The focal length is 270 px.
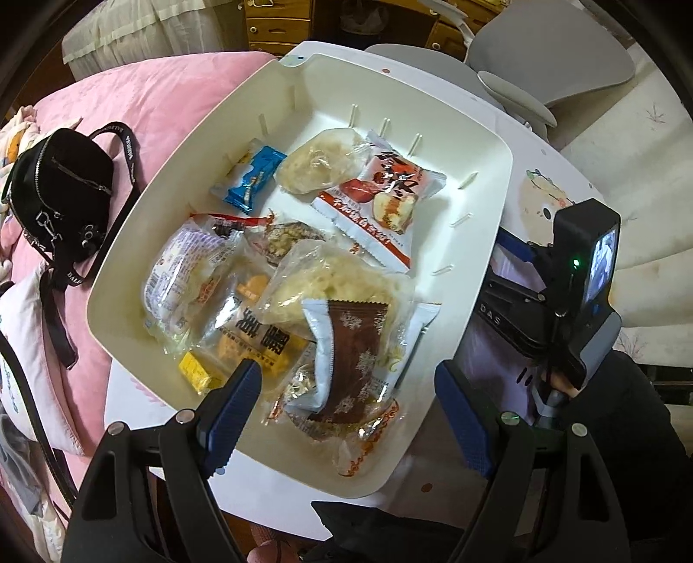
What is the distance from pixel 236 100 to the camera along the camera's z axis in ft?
0.572

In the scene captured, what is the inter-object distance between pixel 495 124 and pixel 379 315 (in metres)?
0.378

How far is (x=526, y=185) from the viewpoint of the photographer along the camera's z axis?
291mm

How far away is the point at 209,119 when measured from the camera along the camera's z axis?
163 millimetres

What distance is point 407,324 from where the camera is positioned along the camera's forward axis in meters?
0.194

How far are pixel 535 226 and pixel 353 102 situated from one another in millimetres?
273

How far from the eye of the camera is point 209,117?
0.528 ft

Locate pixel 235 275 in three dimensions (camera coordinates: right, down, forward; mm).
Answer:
(-82, -14, 189)

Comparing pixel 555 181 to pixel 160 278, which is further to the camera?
pixel 555 181

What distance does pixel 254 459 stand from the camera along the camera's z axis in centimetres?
12.9

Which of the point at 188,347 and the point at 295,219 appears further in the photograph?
the point at 295,219

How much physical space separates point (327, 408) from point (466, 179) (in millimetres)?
262

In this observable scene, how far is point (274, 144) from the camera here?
0.827ft

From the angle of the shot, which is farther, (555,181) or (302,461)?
(555,181)

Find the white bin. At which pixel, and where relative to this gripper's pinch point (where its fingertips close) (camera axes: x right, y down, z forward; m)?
[485, 243], offset (0.102, -0.072, 0.043)

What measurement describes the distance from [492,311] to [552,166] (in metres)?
0.354

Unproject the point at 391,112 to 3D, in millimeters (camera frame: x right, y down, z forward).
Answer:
(47, -185, 225)

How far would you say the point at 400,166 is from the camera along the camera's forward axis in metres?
0.199
